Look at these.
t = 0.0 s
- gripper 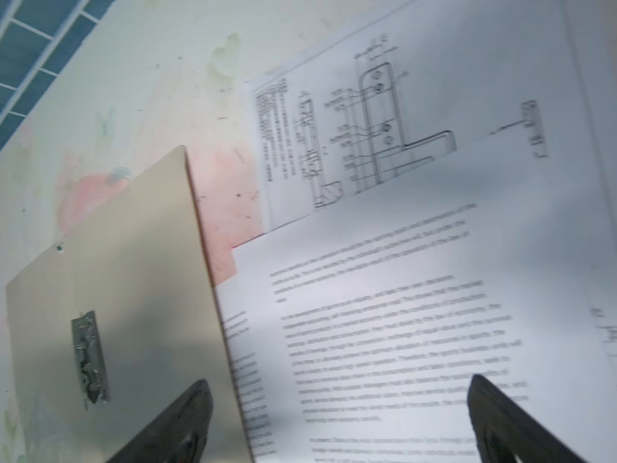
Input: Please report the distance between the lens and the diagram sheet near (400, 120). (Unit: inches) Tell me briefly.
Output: Its depth is about 6.2 inches.
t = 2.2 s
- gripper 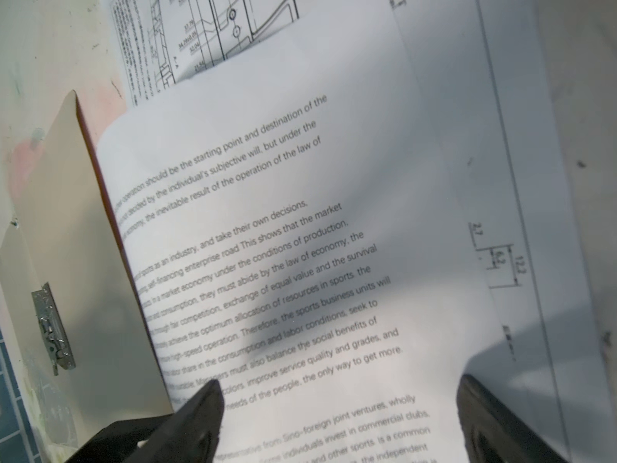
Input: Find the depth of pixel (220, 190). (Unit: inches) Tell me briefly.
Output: It's 5.3 inches away.
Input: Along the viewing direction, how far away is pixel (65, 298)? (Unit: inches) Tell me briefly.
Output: Depth: 12.7 inches.
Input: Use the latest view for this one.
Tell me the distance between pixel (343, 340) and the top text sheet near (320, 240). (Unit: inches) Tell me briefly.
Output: Straight line: 1.7 inches.
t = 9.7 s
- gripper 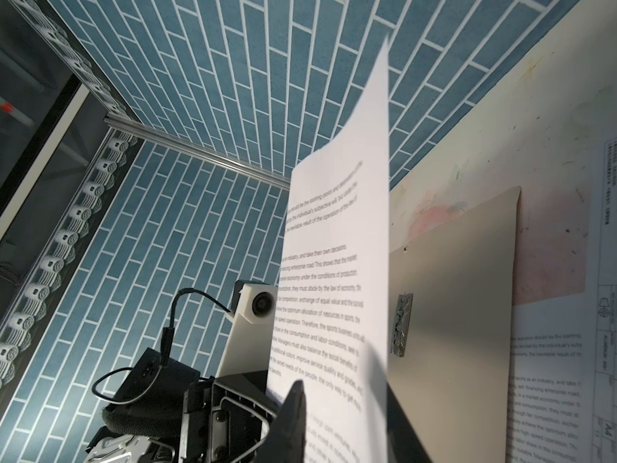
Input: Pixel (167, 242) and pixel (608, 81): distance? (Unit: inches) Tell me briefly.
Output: Around 40.5 inches.
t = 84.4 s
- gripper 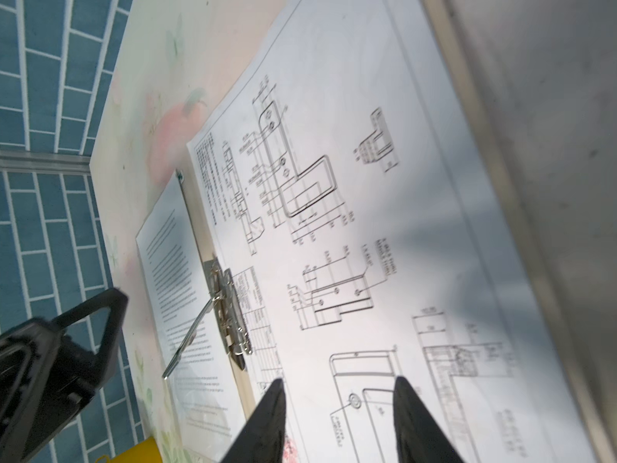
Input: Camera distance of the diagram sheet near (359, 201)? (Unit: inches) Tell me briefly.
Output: Somewhere near 5.4 inches.
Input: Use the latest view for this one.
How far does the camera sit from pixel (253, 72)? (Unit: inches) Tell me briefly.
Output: I'd estimate 7.5 inches.
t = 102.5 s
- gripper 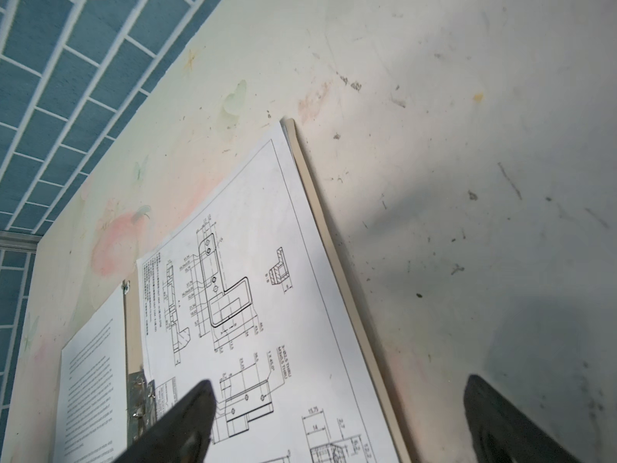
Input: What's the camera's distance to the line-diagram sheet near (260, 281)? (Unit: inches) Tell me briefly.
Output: Somewhere near 7.4 inches.
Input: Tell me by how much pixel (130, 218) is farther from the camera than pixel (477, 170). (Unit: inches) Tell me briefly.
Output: Looks like 9.7 inches.
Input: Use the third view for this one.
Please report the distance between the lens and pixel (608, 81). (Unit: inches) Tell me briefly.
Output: The camera is 8.3 inches from pixel (608, 81).
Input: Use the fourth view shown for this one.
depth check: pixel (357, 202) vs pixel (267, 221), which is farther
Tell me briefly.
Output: Probably pixel (267, 221).
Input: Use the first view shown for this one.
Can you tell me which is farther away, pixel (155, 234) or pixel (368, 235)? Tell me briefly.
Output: Probably pixel (155, 234).
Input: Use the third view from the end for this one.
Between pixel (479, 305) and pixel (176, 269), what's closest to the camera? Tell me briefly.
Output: Pixel (479, 305) is closer.
